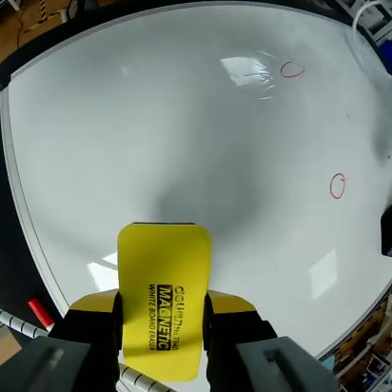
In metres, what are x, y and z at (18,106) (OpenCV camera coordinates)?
(-0.212, -0.119, 0.156)

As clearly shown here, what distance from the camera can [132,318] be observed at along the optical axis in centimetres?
8.3

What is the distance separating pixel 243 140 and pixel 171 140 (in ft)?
0.23

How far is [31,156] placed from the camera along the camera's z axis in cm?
15.9

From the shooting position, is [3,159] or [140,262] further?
[3,159]

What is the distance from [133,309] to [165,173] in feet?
0.40

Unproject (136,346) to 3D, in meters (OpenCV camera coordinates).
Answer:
(-0.028, 0.081, 0.082)

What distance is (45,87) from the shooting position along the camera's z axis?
0.16 metres

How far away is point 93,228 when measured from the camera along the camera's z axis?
0.17 metres

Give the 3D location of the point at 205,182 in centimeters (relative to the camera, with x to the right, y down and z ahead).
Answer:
(0.9, -1.2, 18.4)

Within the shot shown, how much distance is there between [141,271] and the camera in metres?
0.09

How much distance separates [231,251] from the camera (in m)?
0.18

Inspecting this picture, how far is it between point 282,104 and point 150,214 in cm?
19.2

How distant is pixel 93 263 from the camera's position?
165mm

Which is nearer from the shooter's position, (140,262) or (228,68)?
(140,262)

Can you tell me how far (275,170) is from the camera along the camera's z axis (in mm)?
195

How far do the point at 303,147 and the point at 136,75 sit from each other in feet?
0.65

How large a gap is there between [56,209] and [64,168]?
4.2cm

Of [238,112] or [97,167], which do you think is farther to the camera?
[238,112]

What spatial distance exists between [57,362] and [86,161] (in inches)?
6.82

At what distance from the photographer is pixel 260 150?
19.3cm
